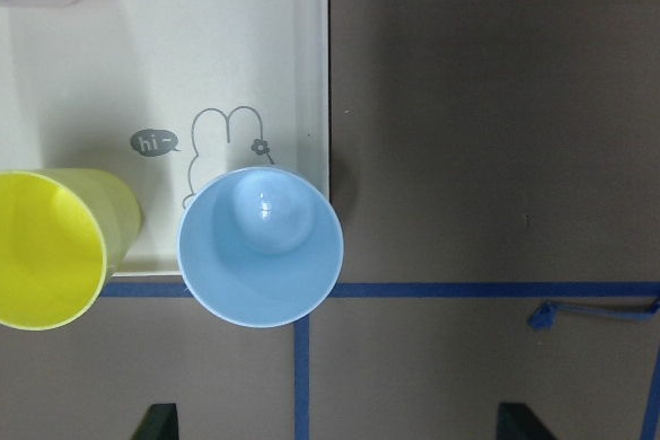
Hit the bunny drawing sideways toward the nearest side edge of the frame. Which way is that, right or left?
Answer:
left
To bring the bunny drawing to the middle of the view, should the image content be dragged right or left?
Answer:
right
If this photo were rotated 180 degrees, which would then sit nearer the top edge, the bunny drawing or the light-blue cup?
Answer:
the light-blue cup
